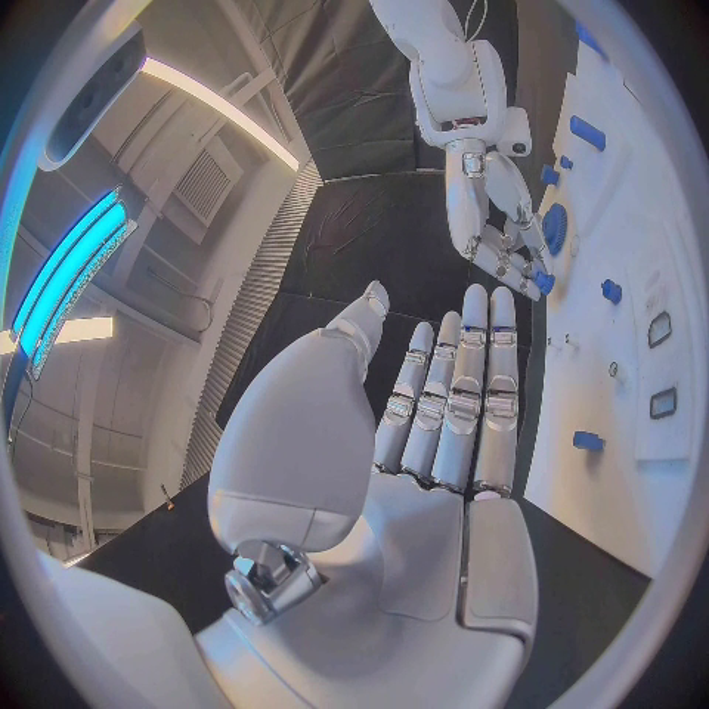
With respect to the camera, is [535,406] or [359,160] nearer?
[535,406]

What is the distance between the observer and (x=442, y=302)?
0.76 metres

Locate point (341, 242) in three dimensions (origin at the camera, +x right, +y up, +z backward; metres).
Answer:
(-0.088, 0.495, -1.030)

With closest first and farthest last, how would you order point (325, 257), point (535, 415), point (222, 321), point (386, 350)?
point (535, 415) < point (386, 350) < point (325, 257) < point (222, 321)

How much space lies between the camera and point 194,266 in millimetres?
1574

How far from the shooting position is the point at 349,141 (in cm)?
101.7

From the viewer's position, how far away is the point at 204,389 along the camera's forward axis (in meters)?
1.24

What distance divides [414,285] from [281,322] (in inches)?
27.05

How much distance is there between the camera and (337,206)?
114.1 centimetres

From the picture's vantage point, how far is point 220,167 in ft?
4.83

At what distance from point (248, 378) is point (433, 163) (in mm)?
1504

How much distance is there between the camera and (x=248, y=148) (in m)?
1.67

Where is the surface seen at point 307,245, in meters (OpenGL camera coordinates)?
(-0.304, 0.537, -1.132)

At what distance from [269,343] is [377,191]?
0.95 metres

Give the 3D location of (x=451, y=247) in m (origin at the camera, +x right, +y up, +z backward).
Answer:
(0.418, 0.391, -0.797)

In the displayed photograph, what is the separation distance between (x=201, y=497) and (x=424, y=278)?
3.909ft

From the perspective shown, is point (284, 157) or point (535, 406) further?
point (284, 157)

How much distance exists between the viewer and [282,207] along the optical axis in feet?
4.86

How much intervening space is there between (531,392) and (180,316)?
7.635 ft

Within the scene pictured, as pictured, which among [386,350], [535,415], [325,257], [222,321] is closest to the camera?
[535,415]

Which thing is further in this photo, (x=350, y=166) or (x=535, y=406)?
(x=350, y=166)

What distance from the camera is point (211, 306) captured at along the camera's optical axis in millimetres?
1447

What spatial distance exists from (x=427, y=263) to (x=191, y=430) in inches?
71.27
